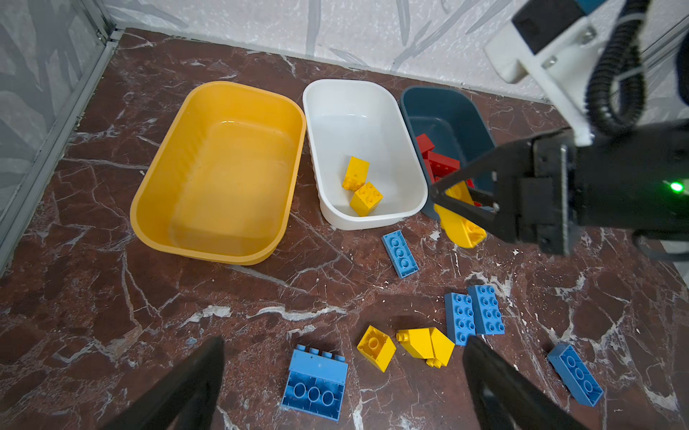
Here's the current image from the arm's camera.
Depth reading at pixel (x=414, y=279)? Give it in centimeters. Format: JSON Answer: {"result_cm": 36.6}
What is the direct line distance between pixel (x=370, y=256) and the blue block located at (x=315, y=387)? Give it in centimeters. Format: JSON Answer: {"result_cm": 17.2}
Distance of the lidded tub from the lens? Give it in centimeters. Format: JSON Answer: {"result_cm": null}
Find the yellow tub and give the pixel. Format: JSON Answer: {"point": [223, 171]}
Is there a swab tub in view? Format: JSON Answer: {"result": false}
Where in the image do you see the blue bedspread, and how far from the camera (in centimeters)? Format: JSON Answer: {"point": null, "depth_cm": null}
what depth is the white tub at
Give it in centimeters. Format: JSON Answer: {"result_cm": 46.4}
